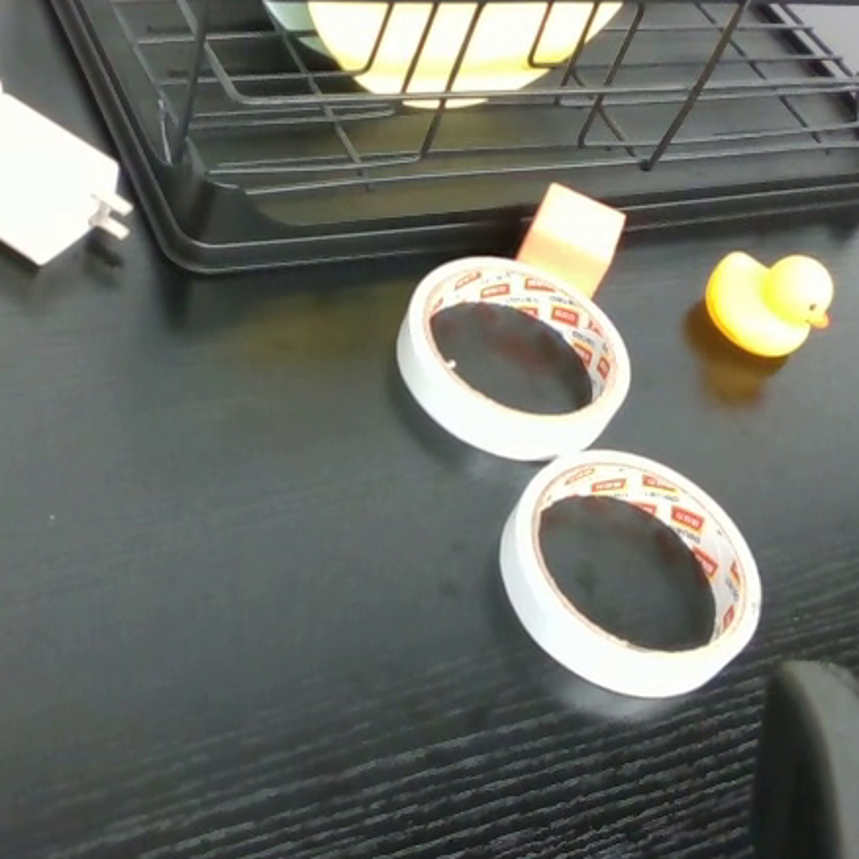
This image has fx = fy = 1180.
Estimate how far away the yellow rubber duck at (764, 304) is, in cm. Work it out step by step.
Physical size ≈ 5.3 cm
Edges: (706, 301), (827, 308)
Apparent size = √((827 − 706)² + (308 − 301)²) = 121 px
Distance = focal length × physical size ÷ apparent size = 1180 × 5.3 ÷ 121 = 51.7 cm
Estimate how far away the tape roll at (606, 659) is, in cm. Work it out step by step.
Physical size ≈ 9.2 cm
Edges: (519, 502), (741, 650)
Apparent size = √((741 − 519)² + (650 − 502)²) = 267 px
Distance = focal length × physical size ÷ apparent size = 1180 × 9.2 ÷ 267 = 40.7 cm
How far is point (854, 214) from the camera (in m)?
0.646
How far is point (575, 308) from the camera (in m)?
0.505
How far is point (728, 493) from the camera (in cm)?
48.3
